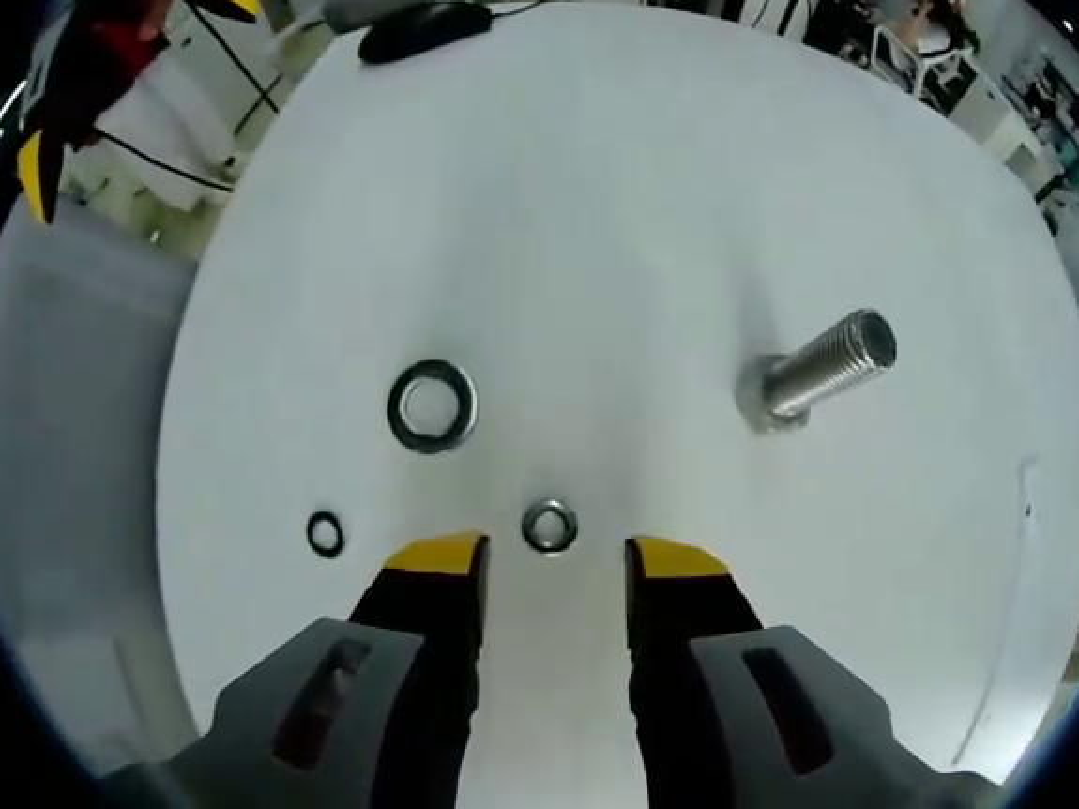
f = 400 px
| depth to the large washer seen at (432, 404) | 143 mm. |
| the small washer seen at (548, 524) span across | 19 mm. |
| camera-to-bolt distance | 94 mm. |
| depth of the small washer seen at (548, 524) | 129 mm. |
